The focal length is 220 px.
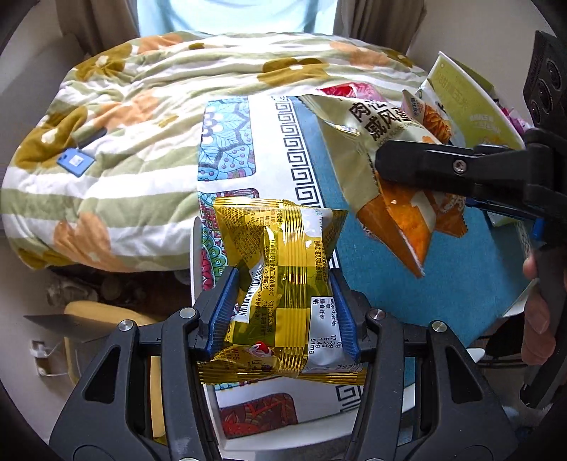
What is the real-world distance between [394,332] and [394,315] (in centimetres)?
13.5

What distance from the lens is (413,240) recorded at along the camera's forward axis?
75 millimetres

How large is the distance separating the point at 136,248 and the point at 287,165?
396mm

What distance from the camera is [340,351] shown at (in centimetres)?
7.6

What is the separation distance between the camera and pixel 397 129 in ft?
0.292

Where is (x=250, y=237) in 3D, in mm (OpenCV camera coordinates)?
(-15, 9, 99)

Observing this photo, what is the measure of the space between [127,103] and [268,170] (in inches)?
27.04

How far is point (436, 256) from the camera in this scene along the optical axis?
19.5 centimetres

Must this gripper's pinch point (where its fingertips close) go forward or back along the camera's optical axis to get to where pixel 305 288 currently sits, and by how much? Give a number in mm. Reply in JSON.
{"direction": "back", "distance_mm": 48}

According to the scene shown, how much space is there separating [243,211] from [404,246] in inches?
2.86

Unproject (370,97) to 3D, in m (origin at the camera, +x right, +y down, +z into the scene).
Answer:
(0.095, -0.130, 0.199)

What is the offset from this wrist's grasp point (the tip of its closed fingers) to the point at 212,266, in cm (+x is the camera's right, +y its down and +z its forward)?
(-5.7, 0.5, 3.7)

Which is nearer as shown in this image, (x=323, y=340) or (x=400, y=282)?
(x=323, y=340)

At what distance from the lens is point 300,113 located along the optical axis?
27.3 cm

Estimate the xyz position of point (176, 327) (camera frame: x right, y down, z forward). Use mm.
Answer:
(-37, 38, 62)

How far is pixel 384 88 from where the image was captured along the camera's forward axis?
25.12 inches

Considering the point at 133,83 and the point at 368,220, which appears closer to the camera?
the point at 368,220

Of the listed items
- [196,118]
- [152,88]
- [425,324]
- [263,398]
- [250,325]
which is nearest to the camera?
[250,325]

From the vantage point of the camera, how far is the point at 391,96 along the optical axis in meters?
0.624

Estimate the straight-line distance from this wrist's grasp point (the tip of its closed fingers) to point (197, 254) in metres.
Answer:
0.073

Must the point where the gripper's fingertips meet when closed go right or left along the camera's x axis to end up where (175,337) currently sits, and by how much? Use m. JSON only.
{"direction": "left", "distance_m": 0.035}

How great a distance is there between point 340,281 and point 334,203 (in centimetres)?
13.1

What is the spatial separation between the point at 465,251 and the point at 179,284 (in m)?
0.803

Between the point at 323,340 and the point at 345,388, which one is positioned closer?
the point at 323,340

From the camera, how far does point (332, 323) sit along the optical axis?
8.1 cm

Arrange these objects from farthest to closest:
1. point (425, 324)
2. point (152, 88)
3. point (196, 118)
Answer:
point (152, 88)
point (196, 118)
point (425, 324)

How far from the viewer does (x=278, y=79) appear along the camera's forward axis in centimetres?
58.7
